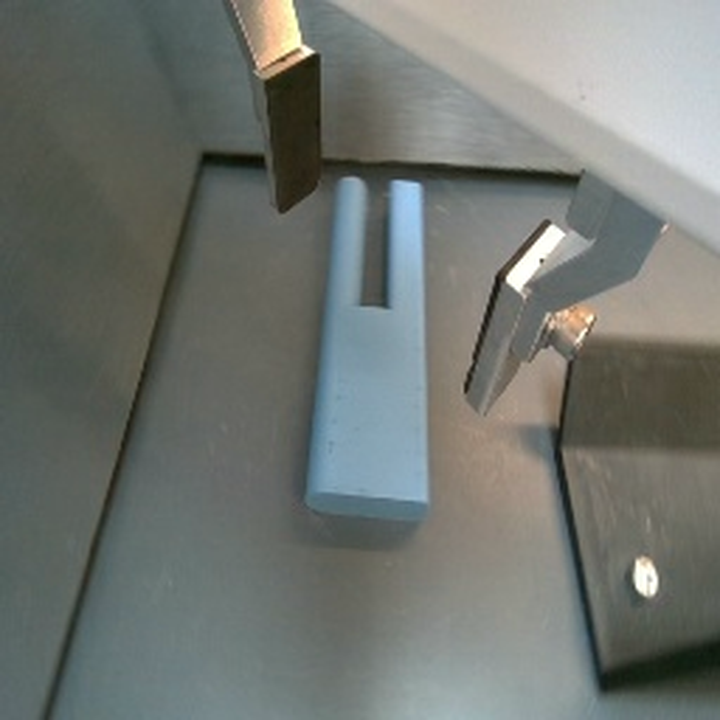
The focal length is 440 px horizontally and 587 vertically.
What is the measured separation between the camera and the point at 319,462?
18.8 centimetres

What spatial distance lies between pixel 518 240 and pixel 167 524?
231 millimetres

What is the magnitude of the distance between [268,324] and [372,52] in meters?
0.149

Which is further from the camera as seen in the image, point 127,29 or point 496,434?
point 127,29

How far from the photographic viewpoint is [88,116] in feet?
0.747

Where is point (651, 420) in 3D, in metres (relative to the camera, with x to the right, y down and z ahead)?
(0.140, 0.020, 0.205)

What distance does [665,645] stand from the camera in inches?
6.80

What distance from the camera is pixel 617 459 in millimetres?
206

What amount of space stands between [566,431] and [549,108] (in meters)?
0.168

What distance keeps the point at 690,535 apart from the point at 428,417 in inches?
4.72

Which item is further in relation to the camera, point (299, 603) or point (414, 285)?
point (414, 285)

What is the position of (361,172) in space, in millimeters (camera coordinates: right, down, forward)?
(6, -96, 295)

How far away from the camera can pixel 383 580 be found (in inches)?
7.37

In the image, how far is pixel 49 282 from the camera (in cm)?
19.3

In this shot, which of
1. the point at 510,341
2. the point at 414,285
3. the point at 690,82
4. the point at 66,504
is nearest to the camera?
the point at 690,82

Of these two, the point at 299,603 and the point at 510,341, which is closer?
the point at 510,341

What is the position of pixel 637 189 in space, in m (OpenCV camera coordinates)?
(0.039, -0.018, 0.059)

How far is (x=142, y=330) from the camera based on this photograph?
22.3cm

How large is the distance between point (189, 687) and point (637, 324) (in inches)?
10.38

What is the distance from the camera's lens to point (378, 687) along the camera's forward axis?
170mm

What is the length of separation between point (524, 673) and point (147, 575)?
15.8 cm

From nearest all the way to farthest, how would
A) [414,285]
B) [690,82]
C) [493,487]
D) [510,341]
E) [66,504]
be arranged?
[690,82] < [510,341] < [66,504] < [493,487] < [414,285]

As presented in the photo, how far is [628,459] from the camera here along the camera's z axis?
206mm
